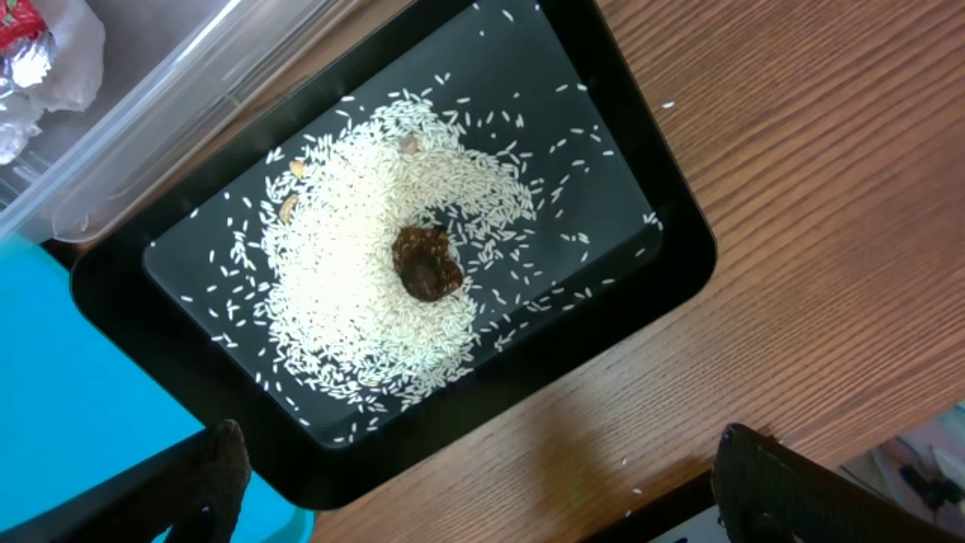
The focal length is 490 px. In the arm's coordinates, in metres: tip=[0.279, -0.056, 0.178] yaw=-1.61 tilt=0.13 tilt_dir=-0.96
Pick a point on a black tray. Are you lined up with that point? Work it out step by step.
Black tray: pixel (323, 469)
Where the gripper would land: (446, 217)
Error right in the image: about -0.079 m
Error up in the image: about -0.157 m
Image right, in the arm's axes = (cos(yaw), sin(yaw)) = (cos(-1.61), sin(-1.61)) = (-0.039, -0.999)
Image up, in the arm's axes = (-sin(yaw), cos(yaw)) = (0.999, -0.039)
Move = error right * image right + error up * image up = -0.079 * (-0.039, -0.999) + (-0.157) * (0.999, -0.039) = (-0.154, 0.085) m
New position = tip + move = (0.279, -0.056) + (-0.154, 0.085) = (0.125, 0.029) m
Length of the move = sqrt((-0.154)^2 + 0.085^2) = 0.176 m
Lined up (within 0.02 m)? 0.176 >= 0.02, so no
